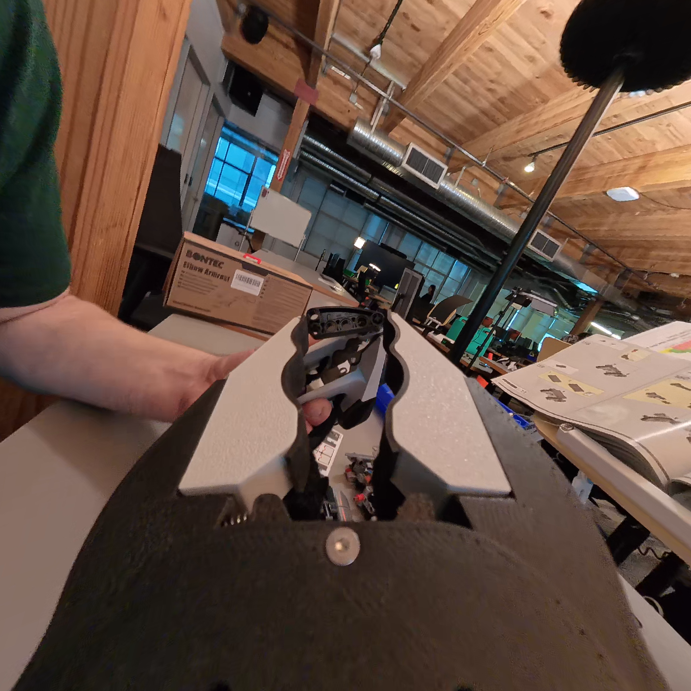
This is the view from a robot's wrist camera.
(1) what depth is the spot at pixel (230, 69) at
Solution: 442.8 centimetres
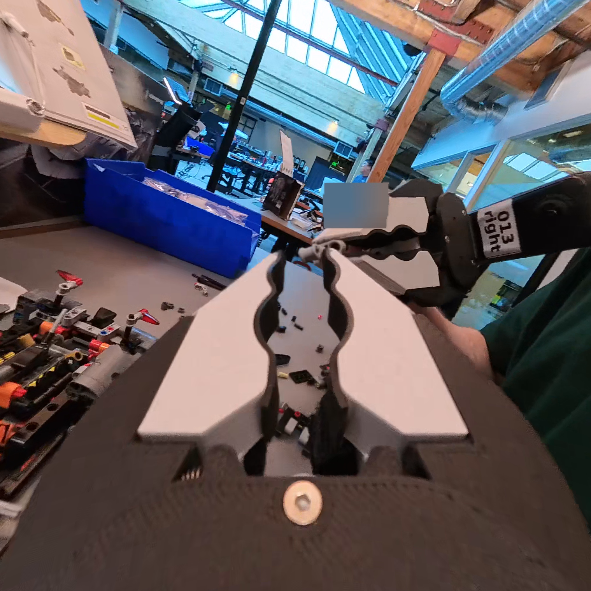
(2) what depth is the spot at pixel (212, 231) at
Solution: 53.8 centimetres
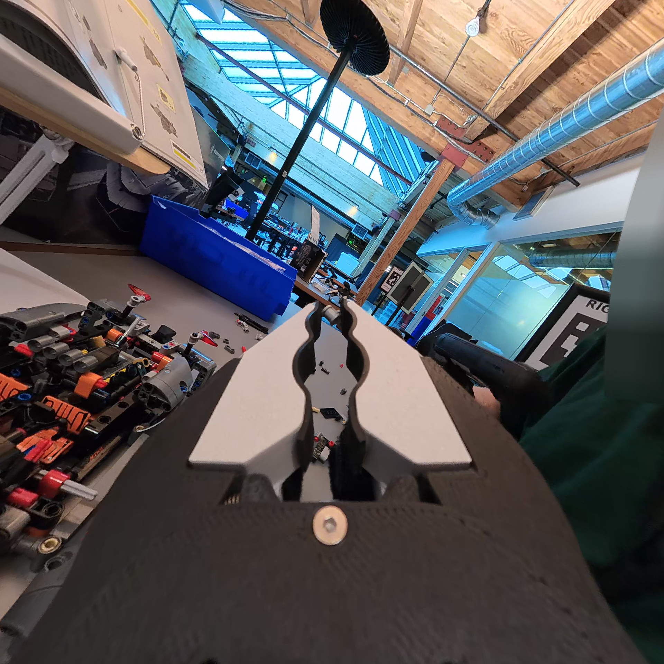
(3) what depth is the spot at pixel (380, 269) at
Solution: 421.7 centimetres
